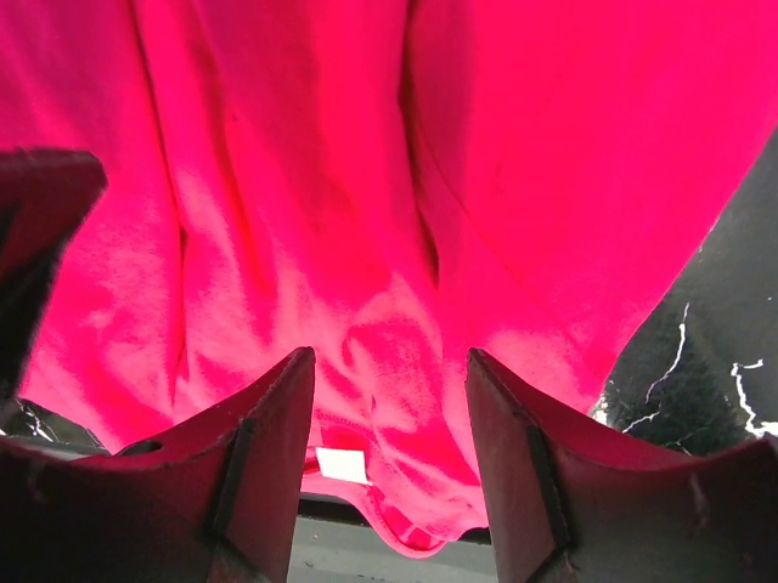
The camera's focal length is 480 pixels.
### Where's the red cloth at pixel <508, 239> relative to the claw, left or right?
right

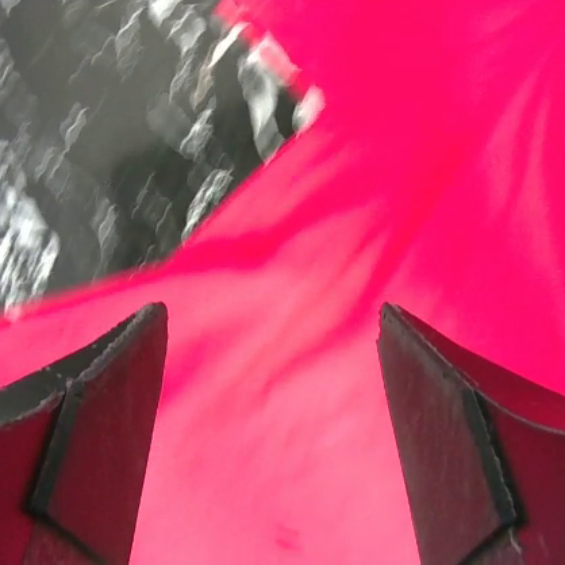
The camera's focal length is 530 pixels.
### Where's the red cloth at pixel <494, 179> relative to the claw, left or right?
right

